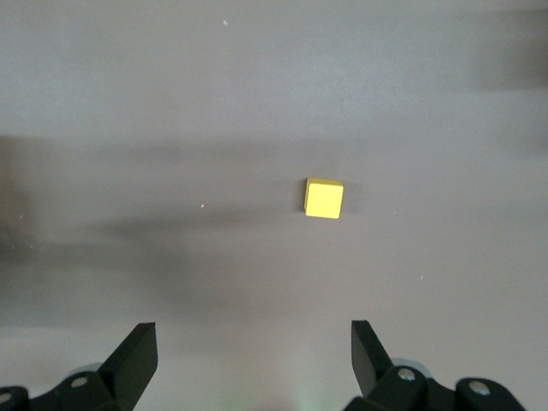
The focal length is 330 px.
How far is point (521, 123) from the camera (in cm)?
49.1
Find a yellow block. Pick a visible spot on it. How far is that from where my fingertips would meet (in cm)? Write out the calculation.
Where the fingertips would meet: pixel (254, 327), depth ≈ 16.4 cm
Yellow block: pixel (324, 193), depth ≈ 48.2 cm
Ahead = object depth − fingertip depth = 48.2 − 16.4 = 31.8 cm
Right of the fingertips ≈ 8.0 cm
Down from the fingertips ≈ -8.0 cm
Total distance = √(ahead² + right² + down²) = √(31.8² + 8.0² + (-8.0)²) = 33.8 cm
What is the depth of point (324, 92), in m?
0.489
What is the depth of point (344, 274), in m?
0.569
